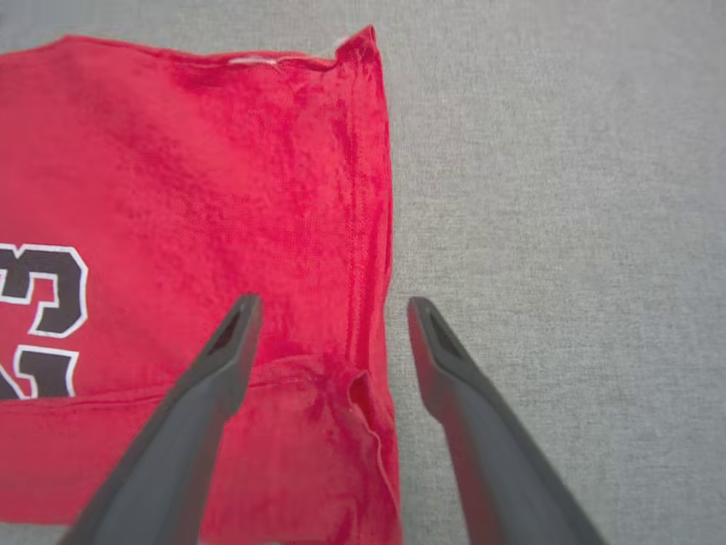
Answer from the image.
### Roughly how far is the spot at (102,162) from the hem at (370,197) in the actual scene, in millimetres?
145

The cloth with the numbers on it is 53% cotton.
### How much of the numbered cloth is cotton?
The numbered cloth is 53% cotton.

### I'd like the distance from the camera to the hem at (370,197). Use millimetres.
184

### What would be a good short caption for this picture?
Gripper reaching over red numbered fabric

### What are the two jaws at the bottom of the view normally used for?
They are normally used for gripping and picking things up.

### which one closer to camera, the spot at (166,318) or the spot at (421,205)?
spot at (166,318)

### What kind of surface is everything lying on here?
It is lying on a plain grey surface that looks like woven fabric.

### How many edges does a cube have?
A cube has twelve edges.

